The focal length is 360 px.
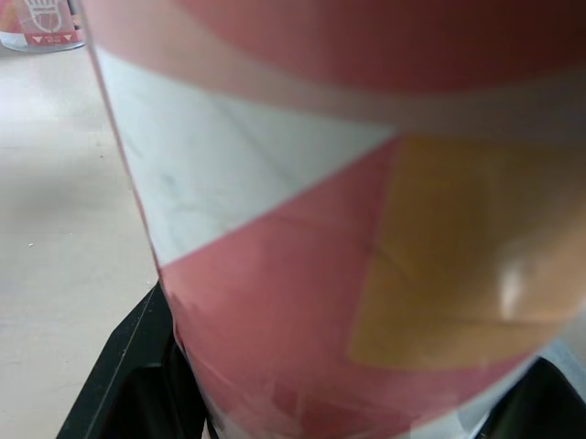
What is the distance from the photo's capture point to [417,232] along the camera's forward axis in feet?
0.20

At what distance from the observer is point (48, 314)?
4.77 inches

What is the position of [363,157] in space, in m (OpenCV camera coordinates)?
(0.012, -0.011, 0.063)

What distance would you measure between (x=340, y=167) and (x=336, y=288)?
2.1 centimetres

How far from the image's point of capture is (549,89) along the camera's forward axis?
0.197 feet

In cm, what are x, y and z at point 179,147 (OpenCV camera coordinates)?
(-2.2, -1.4, 6.8)

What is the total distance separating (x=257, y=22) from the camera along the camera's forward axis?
0.06 meters

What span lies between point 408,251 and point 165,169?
0.05 meters

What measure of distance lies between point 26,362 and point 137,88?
93 millimetres

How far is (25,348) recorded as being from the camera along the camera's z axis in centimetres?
11.1

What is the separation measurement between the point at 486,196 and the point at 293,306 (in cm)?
3.9

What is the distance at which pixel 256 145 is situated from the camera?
0.06m

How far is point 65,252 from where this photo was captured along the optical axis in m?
0.14

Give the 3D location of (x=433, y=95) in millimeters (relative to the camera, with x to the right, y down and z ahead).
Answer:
(25, -22, 63)

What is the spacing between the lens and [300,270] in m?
0.06

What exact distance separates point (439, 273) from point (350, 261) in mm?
16

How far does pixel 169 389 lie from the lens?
0.06m

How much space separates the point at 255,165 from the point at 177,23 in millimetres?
29
